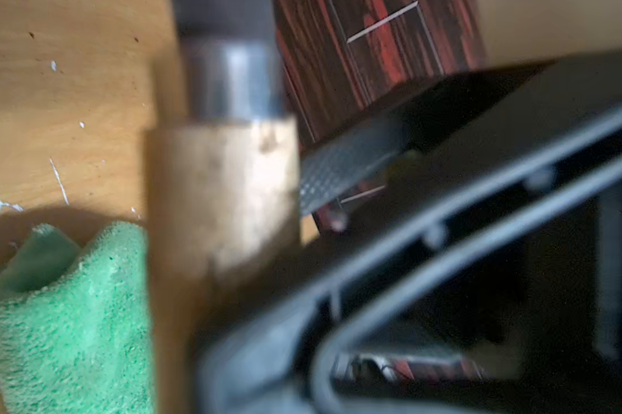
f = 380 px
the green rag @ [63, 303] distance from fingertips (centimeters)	12.7
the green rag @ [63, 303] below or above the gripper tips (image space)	above
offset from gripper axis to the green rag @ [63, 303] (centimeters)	9.8 to the left and 4.4 down
